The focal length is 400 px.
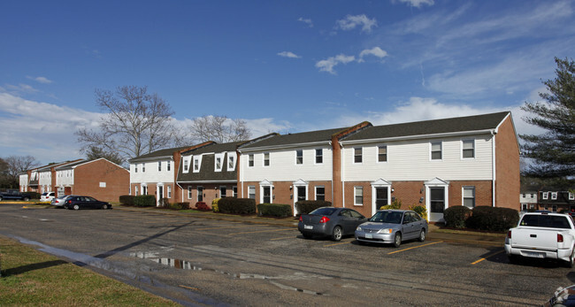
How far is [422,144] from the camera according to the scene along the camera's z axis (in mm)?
24625

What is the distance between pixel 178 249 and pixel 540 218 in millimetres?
11855

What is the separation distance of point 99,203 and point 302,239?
102ft

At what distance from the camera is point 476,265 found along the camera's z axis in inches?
468

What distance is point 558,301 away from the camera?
4.60m

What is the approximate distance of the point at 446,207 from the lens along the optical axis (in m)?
23.2

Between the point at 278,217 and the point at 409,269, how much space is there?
18558 mm

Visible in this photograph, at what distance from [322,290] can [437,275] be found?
3654 mm

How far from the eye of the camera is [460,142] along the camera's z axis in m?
23.1

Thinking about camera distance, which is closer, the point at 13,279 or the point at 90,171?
the point at 13,279

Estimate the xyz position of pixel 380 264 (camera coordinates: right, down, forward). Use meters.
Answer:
(2.76, 3.27, 11.86)

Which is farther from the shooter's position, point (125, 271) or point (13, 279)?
point (125, 271)

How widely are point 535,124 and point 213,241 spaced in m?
28.2

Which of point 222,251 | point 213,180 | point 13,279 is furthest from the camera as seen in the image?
point 213,180

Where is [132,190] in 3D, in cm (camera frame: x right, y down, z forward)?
(-1957, 468, 5050)

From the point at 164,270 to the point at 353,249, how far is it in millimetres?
7066

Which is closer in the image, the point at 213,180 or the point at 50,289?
the point at 50,289

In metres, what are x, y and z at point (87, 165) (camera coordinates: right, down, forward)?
(-32.04, 1.98, 64.06)

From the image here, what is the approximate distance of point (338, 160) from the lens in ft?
92.3

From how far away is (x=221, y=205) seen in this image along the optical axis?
33875 millimetres

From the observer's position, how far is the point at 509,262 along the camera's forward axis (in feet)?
40.9

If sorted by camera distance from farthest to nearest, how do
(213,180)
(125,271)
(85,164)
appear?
(85,164), (213,180), (125,271)

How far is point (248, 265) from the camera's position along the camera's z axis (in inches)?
438
